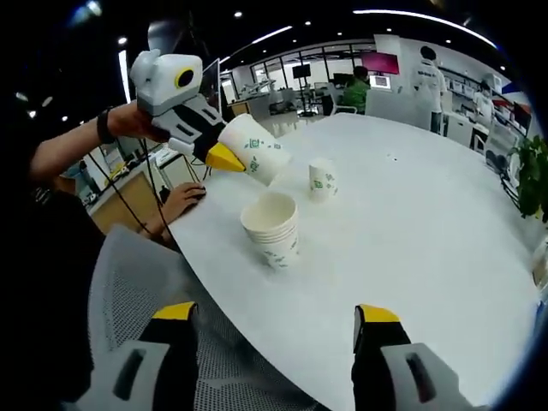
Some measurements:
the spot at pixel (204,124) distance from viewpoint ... 19 cm
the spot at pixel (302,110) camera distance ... 419 cm
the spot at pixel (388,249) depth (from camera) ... 25 cm
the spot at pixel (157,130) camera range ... 18 cm
